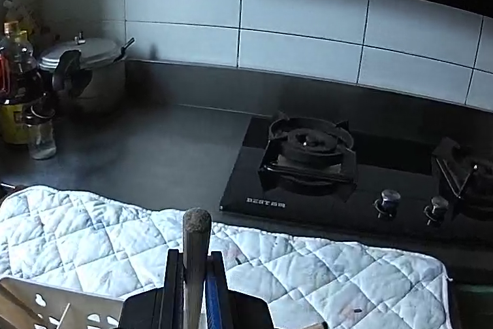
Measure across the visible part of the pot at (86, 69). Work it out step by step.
Physical size ≈ 18.8 cm
Edges: (79, 110), (87, 38)
Apparent size = √((87 - 79)² + (110 - 38)²) = 72 px
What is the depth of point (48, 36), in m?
1.12
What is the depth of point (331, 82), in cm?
99.3
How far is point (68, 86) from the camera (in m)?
0.89
